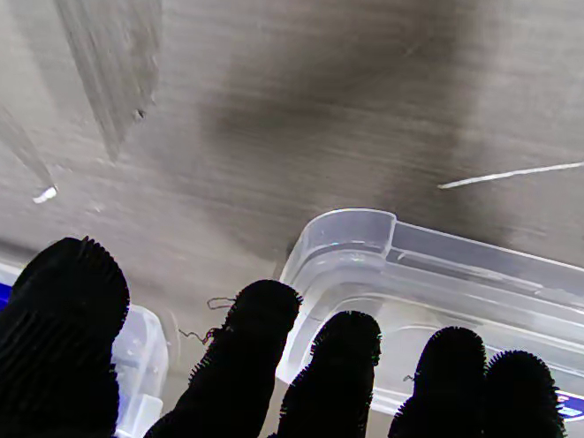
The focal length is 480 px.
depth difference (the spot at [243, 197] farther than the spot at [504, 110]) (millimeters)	48
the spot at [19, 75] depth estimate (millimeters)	131
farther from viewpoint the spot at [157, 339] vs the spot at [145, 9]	spot at [157, 339]
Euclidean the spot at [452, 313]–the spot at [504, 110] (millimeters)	60
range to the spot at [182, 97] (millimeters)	125
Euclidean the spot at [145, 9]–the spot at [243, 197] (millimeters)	66
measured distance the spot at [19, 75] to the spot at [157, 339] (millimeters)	170
